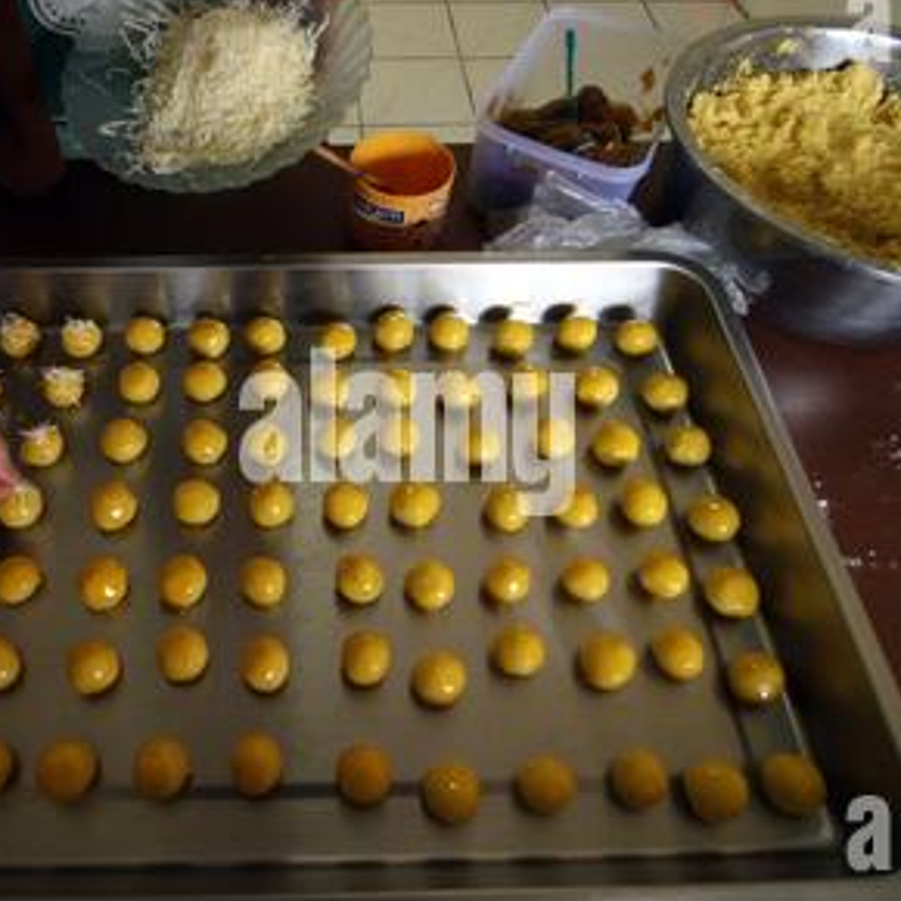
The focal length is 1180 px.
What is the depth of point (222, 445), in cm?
67.1
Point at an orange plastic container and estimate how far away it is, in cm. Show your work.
Location: (402, 191)
Edge pixels: (386, 250), (417, 132)
Span in pixels = √((417 - 386)² + (250 - 132)²) = 122 px
Actual span ≈ 7.1 cm
Distance = focal length · actual span / span in pixels = 1180 · 7.1 / 122 = 68.7 cm
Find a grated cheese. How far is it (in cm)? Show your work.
Location: (225, 85)
Edge pixels: (141, 156), (306, 26)
Span in pixels = √((306 - 141)² + (156 - 26)²) = 210 px
Actual span ≈ 11.7 cm
Distance = focal length · actual span / span in pixels = 1180 · 11.7 / 210 = 65.7 cm
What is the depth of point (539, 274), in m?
0.704
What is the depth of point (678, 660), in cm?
59.6
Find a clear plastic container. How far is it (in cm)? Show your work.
Location: (545, 82)
Edge pixels: (476, 206), (641, 20)
Span in pixels = √((641 - 476)² + (206 - 20)²) = 249 px
Actual span ≈ 15.9 cm
Distance = focal length · actual span / span in pixels = 1180 · 15.9 / 249 = 75.3 cm
